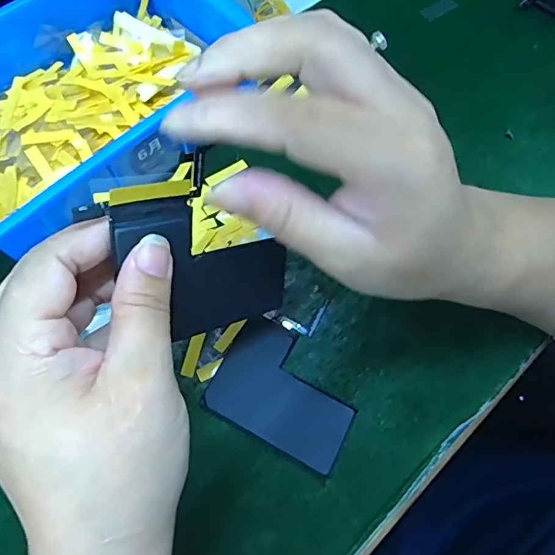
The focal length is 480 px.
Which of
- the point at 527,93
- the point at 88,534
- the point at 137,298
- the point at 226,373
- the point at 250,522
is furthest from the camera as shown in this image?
the point at 527,93

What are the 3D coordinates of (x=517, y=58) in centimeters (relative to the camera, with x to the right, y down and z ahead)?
(19.4, -17.6, 36.7)

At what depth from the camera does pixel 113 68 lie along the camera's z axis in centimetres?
31.9

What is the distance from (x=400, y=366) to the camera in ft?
0.904

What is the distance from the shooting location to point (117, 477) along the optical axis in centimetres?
14.6

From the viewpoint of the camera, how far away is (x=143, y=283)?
6.68 inches

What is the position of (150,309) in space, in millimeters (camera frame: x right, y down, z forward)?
(-43, 10, 166)

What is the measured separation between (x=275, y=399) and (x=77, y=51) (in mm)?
268

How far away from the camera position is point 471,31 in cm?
37.4

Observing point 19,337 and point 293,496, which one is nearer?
point 19,337

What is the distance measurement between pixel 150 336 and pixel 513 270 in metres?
0.143

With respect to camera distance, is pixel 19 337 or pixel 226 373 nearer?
pixel 19 337

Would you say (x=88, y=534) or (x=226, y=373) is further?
(x=226, y=373)

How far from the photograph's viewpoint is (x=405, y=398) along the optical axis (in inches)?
10.56

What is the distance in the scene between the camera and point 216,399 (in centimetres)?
26.4

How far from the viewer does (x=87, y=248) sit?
0.550 feet

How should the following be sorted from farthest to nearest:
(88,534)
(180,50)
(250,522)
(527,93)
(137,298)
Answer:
1. (527,93)
2. (180,50)
3. (250,522)
4. (137,298)
5. (88,534)

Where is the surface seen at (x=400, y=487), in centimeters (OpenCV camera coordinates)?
(6.2, 10.5, 24.9)

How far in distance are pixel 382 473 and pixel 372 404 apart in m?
0.034

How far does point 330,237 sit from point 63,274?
8.8 centimetres

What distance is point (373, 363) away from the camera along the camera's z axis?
0.276m

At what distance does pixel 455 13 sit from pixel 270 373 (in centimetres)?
33.3

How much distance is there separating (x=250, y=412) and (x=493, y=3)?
1.281 feet
